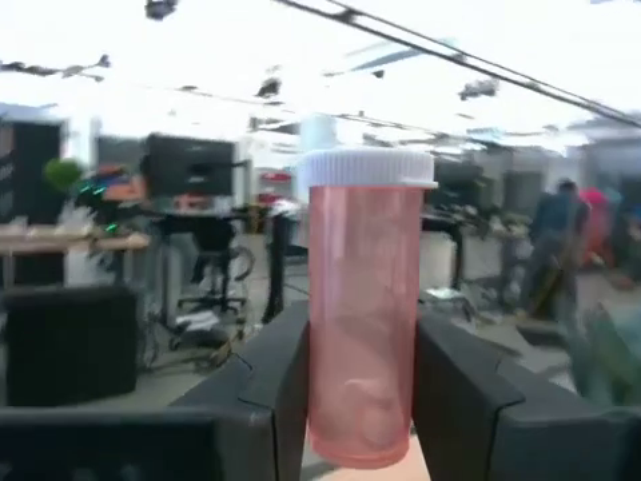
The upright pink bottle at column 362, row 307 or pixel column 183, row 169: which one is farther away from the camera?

pixel column 183, row 169

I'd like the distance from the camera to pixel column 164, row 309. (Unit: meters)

3.28 metres

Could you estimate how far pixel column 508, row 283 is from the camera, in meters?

4.27 metres

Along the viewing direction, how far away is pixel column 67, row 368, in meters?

2.17 metres

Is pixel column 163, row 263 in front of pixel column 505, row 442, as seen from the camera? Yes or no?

no

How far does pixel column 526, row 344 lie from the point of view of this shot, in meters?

3.51 metres

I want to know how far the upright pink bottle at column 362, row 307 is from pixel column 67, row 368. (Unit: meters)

2.54 metres

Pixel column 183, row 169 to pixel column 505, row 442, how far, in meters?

3.22 metres

